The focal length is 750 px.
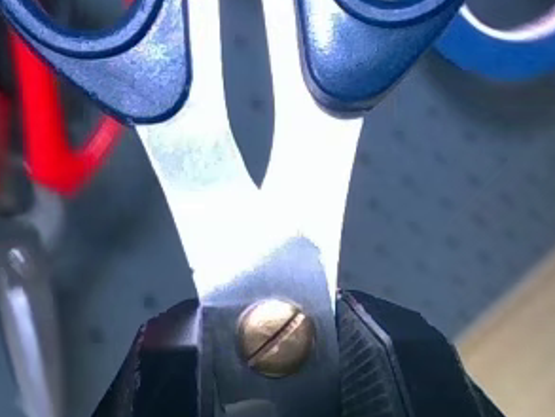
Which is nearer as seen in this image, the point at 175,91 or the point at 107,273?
the point at 175,91

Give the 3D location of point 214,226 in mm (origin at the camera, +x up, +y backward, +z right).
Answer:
(-2, -92, -8)

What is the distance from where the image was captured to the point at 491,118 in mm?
376

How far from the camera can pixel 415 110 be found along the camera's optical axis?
0.339 metres

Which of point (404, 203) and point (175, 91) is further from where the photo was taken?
point (404, 203)

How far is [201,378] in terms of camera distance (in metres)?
0.079

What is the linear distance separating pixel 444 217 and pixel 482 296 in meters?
0.063

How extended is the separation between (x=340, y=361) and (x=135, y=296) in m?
0.180

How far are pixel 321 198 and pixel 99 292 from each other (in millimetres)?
177

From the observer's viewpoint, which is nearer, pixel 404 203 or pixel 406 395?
pixel 406 395

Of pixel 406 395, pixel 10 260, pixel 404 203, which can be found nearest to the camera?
pixel 406 395

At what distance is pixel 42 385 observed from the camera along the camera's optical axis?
0.803ft

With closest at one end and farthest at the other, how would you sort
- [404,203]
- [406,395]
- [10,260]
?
[406,395]
[10,260]
[404,203]

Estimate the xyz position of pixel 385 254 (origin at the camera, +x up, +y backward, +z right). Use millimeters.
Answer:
(-22, -352, 49)

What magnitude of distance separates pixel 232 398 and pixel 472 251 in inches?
12.57

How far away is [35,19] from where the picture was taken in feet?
0.281

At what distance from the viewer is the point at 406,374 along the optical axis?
0.259 feet

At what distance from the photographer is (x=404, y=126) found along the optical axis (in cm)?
33.7

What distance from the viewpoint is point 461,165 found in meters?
0.372

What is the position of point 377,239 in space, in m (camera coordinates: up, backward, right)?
(-0.015, -0.346, 0.045)

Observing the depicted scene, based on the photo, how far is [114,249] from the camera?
0.255 metres

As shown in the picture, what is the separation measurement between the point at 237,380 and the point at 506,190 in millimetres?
332

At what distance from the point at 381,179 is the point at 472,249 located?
8.7cm
